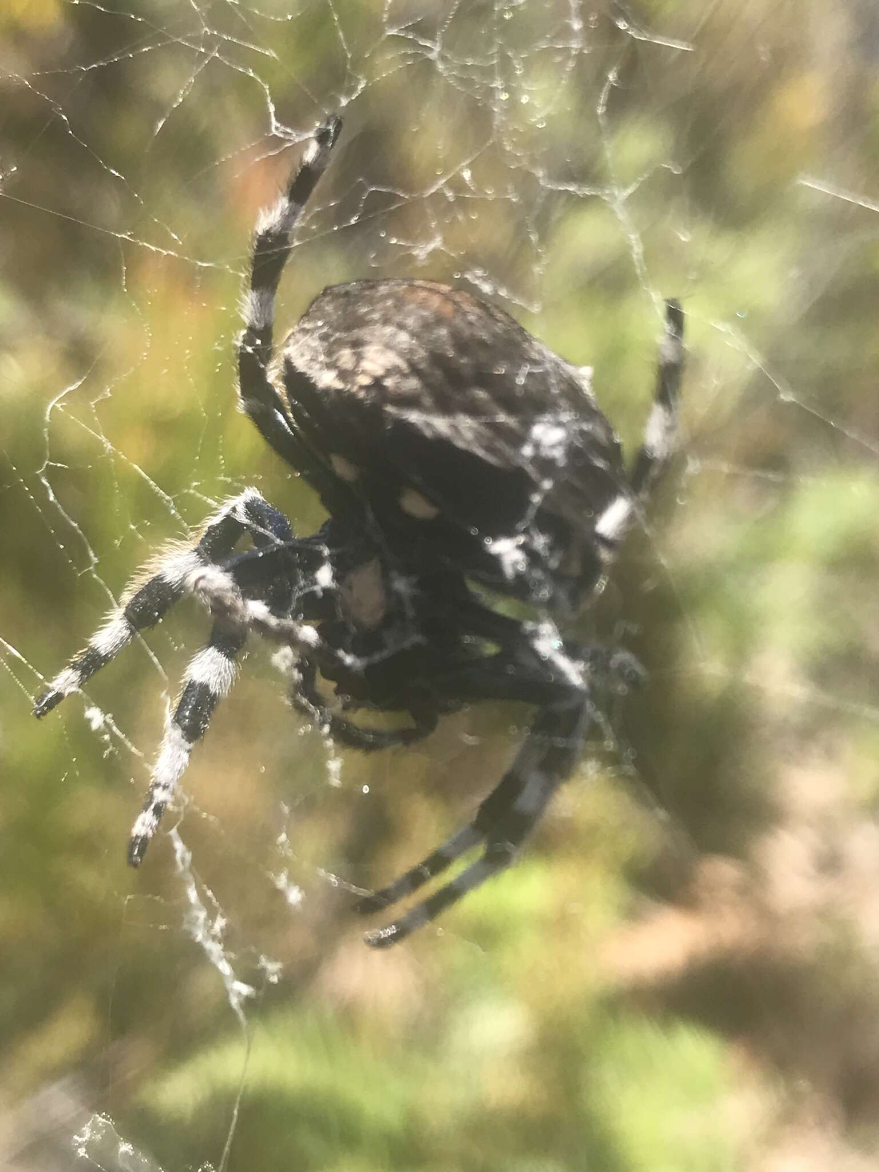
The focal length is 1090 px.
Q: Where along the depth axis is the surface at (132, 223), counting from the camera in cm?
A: ~5.8 cm
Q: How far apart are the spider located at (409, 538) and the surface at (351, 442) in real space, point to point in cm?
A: ~0.6 cm
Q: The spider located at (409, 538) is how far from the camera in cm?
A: ~5.4 cm
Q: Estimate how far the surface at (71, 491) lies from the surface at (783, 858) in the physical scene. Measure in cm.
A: ~4.4 cm
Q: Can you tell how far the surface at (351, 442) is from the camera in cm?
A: ~5.2 cm
